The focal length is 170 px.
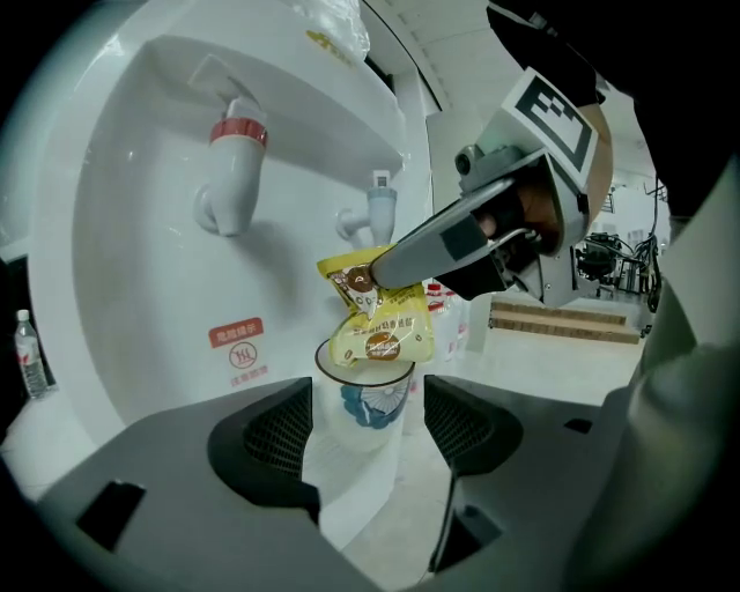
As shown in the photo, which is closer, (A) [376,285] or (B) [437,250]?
(B) [437,250]

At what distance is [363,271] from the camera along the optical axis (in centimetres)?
12.5

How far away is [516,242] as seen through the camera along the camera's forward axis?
0.11 metres

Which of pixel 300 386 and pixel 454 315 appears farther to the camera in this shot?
pixel 454 315

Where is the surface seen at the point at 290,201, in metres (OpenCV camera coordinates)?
(-0.067, -0.078, 0.129)

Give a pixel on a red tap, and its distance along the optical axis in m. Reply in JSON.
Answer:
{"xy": [237, 152], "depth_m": 0.053}

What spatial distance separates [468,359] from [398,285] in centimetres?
139.5

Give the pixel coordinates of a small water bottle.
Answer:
(28, 354)

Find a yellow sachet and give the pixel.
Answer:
(378,326)

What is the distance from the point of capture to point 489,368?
1078 mm

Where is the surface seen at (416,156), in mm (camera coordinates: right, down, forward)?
(423, -1265, 1335)

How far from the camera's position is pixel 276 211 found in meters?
0.12

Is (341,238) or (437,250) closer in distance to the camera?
(437,250)

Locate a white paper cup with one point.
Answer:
(368, 408)

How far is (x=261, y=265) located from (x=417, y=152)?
183.6 cm

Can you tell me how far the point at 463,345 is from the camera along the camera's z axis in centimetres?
118.9

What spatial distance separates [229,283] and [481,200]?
161mm

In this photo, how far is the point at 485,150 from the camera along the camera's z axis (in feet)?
0.32

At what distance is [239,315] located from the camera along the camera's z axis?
105 mm

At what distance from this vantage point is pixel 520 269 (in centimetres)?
10.4

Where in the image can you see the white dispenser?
(139, 254)

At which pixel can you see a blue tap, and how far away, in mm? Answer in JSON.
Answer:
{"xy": [378, 213], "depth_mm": 139}

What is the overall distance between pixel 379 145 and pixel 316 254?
0.555 feet
